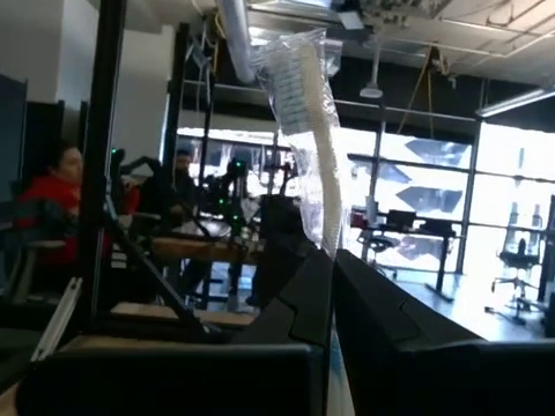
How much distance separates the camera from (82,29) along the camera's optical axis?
3.64 m

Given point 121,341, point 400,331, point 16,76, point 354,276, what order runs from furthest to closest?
point 16,76
point 121,341
point 354,276
point 400,331

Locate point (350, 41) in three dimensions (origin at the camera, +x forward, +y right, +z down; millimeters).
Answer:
(3981, 792, -1794)

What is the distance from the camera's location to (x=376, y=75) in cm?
435.5

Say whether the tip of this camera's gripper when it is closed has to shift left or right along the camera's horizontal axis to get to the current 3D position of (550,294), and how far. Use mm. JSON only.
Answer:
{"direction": "right", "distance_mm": 2275}

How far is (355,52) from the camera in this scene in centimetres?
439.5

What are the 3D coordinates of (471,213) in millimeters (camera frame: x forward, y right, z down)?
(4348, 2313, 62)

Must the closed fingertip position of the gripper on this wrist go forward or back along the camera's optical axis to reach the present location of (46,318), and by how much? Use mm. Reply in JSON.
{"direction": "forward", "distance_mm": 634}

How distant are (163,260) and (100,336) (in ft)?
3.29

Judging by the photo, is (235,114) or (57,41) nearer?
(57,41)

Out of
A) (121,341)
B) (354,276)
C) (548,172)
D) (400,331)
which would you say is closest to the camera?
(400,331)

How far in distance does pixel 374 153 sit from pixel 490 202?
1.50 metres

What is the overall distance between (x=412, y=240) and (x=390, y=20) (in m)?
2.34

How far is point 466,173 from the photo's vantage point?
4394 mm

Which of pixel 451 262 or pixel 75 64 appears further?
pixel 451 262

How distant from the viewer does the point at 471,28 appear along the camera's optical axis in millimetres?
3538

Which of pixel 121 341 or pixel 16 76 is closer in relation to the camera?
pixel 121 341

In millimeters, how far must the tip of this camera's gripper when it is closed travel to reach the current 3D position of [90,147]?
700

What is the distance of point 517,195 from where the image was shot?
13.936 ft

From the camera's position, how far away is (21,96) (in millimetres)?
3168

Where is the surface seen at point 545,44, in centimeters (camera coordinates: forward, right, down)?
(353.4, 266.1, -162.6)

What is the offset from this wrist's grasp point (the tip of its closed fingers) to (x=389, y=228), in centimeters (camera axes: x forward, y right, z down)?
(404.8, 123.6, 20.8)

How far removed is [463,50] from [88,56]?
386.5 centimetres

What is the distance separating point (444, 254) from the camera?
421.1cm

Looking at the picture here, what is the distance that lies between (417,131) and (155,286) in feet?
14.16

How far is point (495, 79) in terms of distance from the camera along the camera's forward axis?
4346 mm

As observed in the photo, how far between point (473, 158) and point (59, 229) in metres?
4.53
